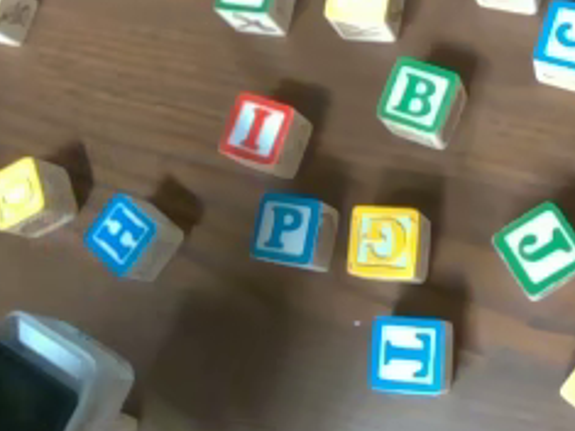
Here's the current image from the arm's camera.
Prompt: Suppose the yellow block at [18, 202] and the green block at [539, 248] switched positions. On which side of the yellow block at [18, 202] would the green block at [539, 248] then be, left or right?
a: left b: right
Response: a

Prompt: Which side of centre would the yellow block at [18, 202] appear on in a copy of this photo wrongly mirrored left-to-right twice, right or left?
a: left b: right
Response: a

